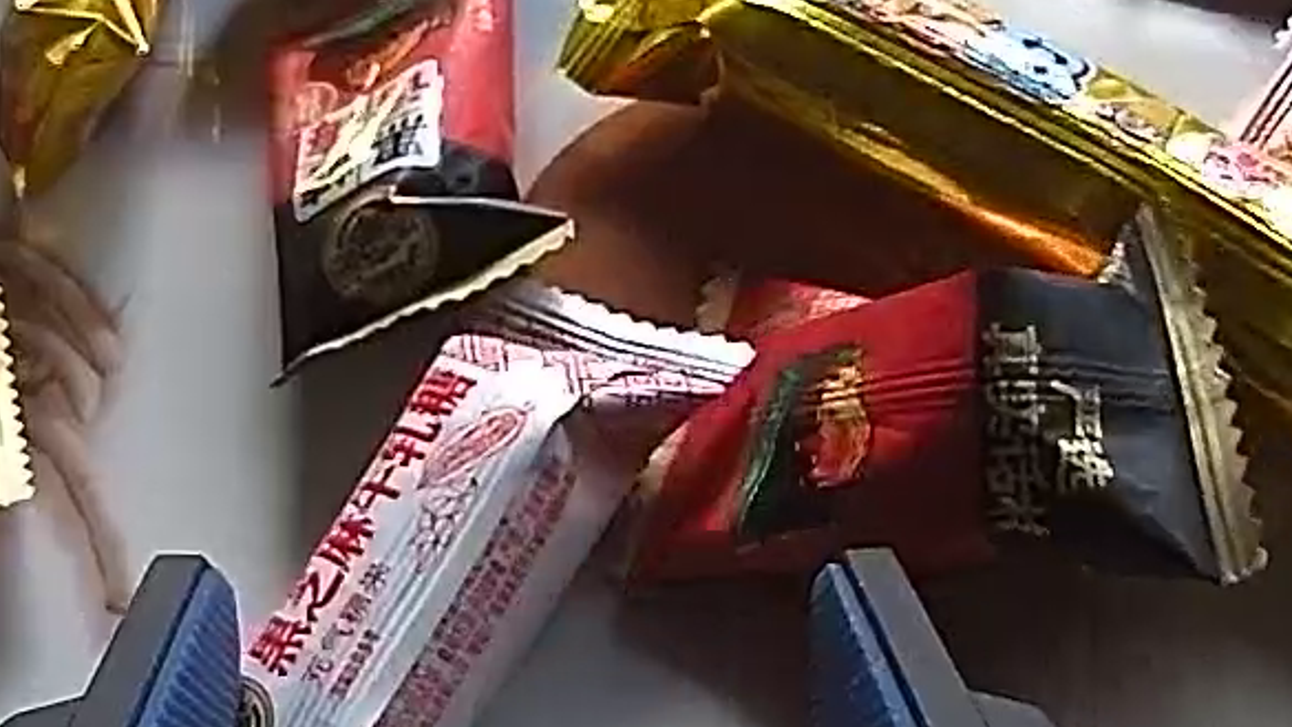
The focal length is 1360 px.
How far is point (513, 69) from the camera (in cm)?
17.2
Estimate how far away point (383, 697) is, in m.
0.117
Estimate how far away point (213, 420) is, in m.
0.161
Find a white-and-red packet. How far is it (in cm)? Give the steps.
Position in the image: (486, 498)
Edges: (325, 530), (522, 648)
Size in pixels = √((522 − 325)² + (648 − 530)²) = 230 px
Real size ≈ 2.2 cm
Depth = focal length × real size ÷ size in pixels = 1360 × 2.2 ÷ 230 = 13.0 cm
